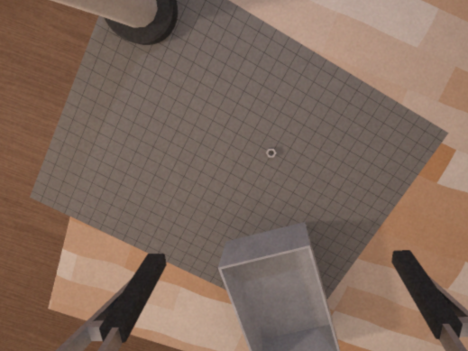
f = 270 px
Before grasping the nut, does the gripper need to go left? True or false? true
In the wrist view, how should the gripper be shifted to sit in line with the bin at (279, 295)? Answer in a sentence. The end effector points straight at the bin after shifting 0.7 cm to the right and 28.6 cm down.
By how much, and which way, is the point at (257, 201) off to the side of the gripper? Answer in a sentence. To be in line with the point at (257, 201), the fingertips should slide 2.8 cm to the left.
Please estimate how far the point at (257, 201) lies ahead of the gripper tips along its pointing axis. Answer in a sentence. The fingertips would draw level with the point at (257, 201) after a forward move of 26.2 cm.
